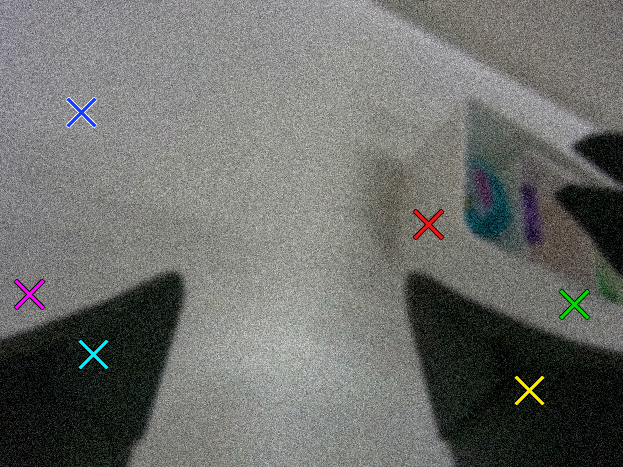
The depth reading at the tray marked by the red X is 11.0 in.
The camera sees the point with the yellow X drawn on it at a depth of 2.7 in.
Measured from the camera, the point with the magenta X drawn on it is 8.0 in away.
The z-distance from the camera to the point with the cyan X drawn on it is 3.4 in.
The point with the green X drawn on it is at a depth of 11.1 in.
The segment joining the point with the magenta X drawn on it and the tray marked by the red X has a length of 10.0 in.
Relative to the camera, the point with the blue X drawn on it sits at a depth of 10.1 in.
